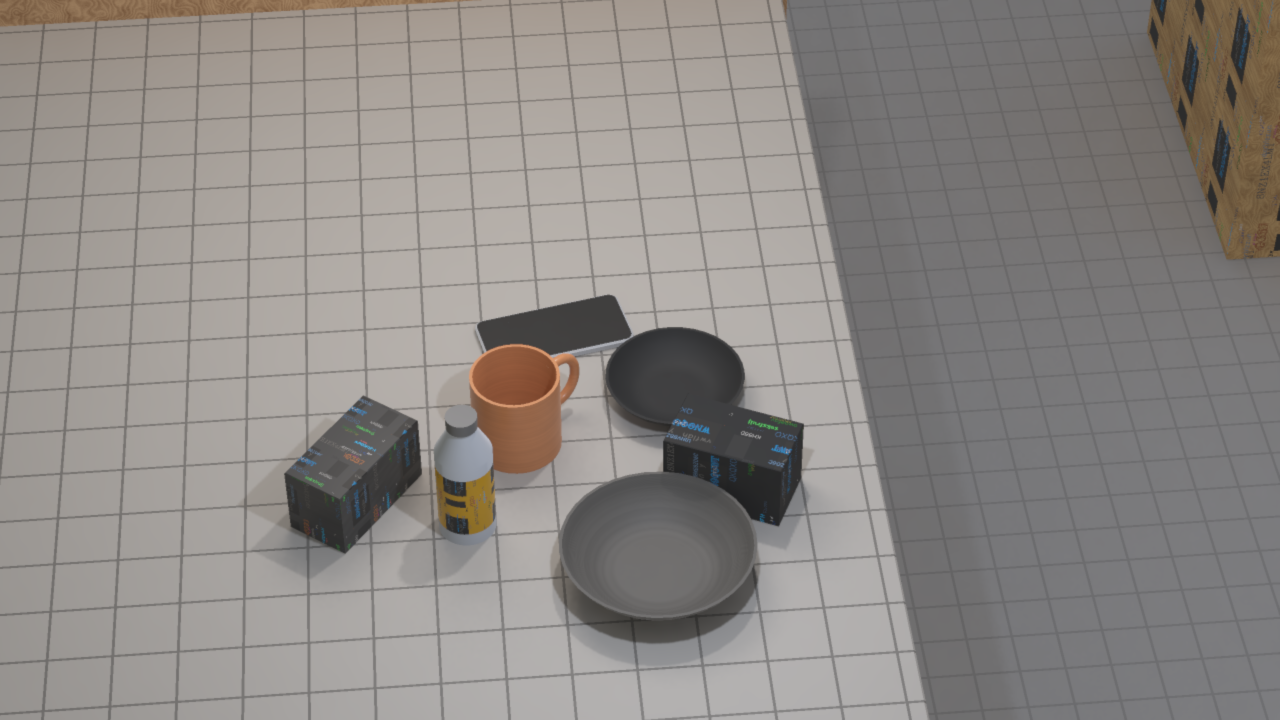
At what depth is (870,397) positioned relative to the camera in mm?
4036

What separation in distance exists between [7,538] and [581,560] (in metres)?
0.550

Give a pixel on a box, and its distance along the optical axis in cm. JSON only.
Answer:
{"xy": [738, 454], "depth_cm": 275.2}

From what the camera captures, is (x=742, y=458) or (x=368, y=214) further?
(x=368, y=214)

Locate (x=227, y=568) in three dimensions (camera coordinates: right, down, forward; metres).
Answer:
(-0.389, 0.196, 2.753)

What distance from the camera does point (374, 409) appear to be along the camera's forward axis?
2799 mm

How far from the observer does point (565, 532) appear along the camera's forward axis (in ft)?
8.965

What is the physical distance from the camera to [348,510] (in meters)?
2.736

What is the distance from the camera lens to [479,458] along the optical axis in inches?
106.51

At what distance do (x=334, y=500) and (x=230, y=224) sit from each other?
501mm

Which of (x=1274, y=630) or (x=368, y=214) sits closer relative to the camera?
(x=368, y=214)

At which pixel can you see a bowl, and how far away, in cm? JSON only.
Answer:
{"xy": [658, 545], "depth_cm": 276.7}

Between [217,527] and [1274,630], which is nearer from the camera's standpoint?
[217,527]

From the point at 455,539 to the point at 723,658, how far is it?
0.949 ft

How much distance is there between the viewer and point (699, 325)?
299.3 cm

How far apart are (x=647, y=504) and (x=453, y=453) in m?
0.206

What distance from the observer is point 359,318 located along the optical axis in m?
3.002

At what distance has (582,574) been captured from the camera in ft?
8.921

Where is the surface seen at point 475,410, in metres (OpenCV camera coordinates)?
(-0.158, 0.049, 2.812)
